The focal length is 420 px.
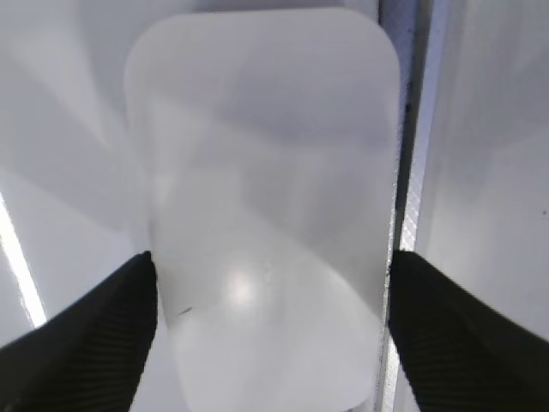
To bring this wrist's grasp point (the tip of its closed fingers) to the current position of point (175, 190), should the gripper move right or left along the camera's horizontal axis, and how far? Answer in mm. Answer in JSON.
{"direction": "left", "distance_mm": 25}

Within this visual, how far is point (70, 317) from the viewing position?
0.086m

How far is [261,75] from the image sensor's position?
99mm

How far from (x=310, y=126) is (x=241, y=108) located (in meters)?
0.018

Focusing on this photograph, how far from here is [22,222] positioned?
0.147 m

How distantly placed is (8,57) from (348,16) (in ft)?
0.322

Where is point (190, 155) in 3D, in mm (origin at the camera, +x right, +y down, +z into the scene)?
(-21, -9, 106)

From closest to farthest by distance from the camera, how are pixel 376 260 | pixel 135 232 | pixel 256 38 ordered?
pixel 256 38, pixel 376 260, pixel 135 232

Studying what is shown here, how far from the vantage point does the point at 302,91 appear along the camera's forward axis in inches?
3.96

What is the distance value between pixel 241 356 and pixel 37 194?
87 millimetres

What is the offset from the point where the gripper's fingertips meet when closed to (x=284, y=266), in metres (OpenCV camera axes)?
(0.003, -0.003, 0.001)

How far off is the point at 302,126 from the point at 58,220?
0.317 ft

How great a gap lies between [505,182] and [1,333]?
203 mm

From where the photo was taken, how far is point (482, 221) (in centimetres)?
16.4

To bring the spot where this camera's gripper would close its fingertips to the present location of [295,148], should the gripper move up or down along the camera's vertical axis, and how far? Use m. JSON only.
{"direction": "up", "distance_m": 0.036}

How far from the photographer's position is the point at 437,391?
9.1 centimetres

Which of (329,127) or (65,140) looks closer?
(329,127)

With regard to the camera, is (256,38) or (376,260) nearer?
(256,38)

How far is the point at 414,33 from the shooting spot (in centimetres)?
12.7

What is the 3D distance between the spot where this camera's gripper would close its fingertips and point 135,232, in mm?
59

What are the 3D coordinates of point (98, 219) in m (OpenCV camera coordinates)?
(-0.062, 0.010, 0.148)

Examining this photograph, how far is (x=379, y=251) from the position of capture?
122 mm

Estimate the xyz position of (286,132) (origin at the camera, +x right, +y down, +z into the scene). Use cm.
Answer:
(0.2, -1.4, 10.4)

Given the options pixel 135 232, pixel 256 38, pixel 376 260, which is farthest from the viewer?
pixel 135 232

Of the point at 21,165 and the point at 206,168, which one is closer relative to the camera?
the point at 206,168

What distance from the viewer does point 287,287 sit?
0.127 metres

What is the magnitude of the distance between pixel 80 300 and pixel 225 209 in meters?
0.040
